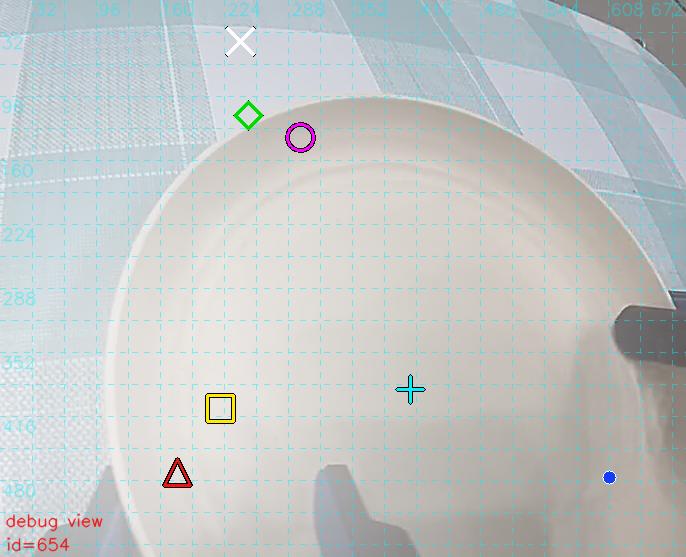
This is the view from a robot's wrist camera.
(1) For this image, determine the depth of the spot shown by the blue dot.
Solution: 162 mm
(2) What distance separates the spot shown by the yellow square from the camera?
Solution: 132 mm
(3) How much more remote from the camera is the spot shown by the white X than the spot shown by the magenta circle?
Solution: 55 mm
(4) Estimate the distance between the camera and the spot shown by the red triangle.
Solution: 117 mm
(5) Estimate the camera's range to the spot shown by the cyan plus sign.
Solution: 157 mm
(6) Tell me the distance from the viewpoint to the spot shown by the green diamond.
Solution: 197 mm
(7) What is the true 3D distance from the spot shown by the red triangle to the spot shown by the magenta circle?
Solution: 105 mm
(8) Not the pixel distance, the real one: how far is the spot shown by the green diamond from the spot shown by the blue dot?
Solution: 183 mm
